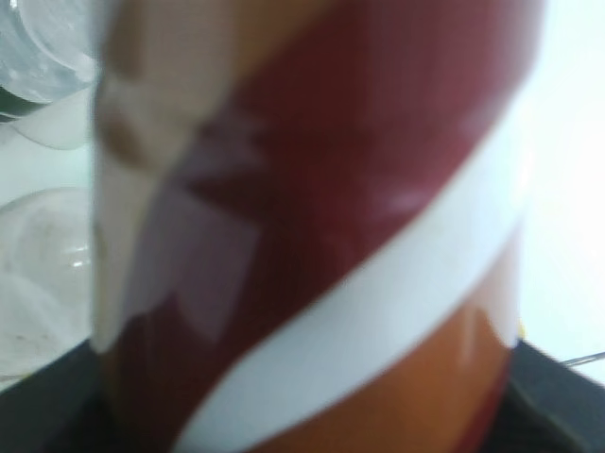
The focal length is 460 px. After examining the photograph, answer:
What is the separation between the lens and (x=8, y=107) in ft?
0.586

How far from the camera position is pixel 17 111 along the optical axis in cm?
18.1

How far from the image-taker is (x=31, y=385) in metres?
0.070

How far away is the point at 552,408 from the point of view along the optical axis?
2.55 inches

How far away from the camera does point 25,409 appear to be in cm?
6.5

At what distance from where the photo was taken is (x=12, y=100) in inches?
6.94
